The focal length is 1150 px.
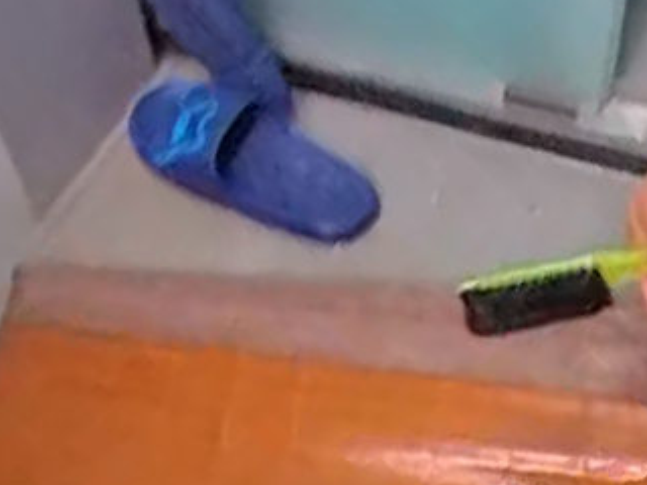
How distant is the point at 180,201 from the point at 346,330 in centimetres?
44.9

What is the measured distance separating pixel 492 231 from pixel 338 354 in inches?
9.25

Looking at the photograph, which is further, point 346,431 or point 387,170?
point 387,170

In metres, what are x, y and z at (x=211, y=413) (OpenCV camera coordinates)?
(-0.091, 0.139, 0.937)

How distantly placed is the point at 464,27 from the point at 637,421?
38.0cm

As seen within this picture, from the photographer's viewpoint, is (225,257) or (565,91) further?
(225,257)

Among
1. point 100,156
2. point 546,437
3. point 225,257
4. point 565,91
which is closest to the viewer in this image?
point 546,437

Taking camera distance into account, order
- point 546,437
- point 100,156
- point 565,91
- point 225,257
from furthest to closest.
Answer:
point 225,257
point 100,156
point 565,91
point 546,437

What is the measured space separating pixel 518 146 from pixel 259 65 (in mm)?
265

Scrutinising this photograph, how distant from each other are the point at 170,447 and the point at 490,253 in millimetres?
366

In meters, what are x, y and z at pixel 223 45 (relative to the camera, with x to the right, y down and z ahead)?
(-0.091, -0.180, 1.061)

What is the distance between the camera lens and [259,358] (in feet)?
3.121

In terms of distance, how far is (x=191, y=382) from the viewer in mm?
946

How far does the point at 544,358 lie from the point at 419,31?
313mm

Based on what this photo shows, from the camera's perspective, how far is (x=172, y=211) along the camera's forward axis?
52.33 inches

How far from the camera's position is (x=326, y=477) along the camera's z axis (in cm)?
91.9

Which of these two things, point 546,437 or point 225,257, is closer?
point 546,437

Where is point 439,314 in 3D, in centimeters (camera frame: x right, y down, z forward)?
(9.5, 5.9, 93.5)

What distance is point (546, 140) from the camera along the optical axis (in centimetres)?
112.9

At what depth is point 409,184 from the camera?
112.5 centimetres

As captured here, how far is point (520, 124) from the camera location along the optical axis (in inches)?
44.33

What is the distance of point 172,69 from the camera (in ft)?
3.922

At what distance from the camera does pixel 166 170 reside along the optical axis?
3.811ft
